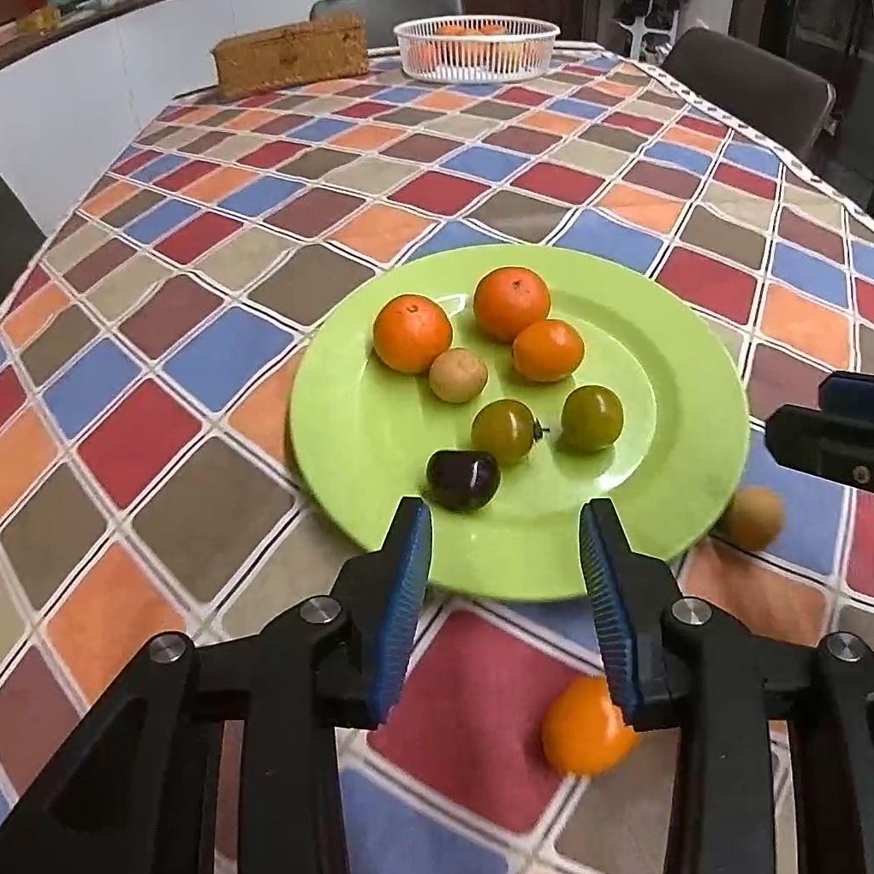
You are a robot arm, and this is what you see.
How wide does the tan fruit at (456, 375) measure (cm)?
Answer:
approximately 2.5 cm
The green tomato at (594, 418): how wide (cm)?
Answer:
approximately 2.7 cm
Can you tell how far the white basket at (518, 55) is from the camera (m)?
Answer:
approximately 0.651 m
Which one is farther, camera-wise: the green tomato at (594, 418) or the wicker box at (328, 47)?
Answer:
the wicker box
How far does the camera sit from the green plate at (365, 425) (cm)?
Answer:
approximately 22.7 cm
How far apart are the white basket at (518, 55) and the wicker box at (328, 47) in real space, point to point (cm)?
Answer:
approximately 29.5 cm
